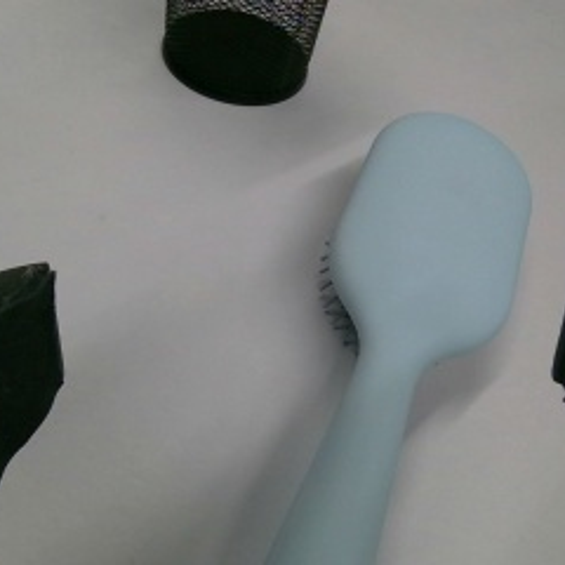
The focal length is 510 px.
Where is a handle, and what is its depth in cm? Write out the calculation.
Position in the image: (333, 526)
Edges: (317, 455), (389, 489)
Size in pixels = √((389 - 317)² + (489 - 455)²) = 80 px
True size ≈ 2.2 cm
Distance = focal length × true size / size in pixels = 510 × 2.2 / 80 = 14.0 cm
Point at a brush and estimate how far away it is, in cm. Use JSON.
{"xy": [427, 246], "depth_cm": 18.8}
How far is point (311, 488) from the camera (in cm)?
14.3
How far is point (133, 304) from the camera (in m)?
0.192
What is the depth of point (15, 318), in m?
0.075
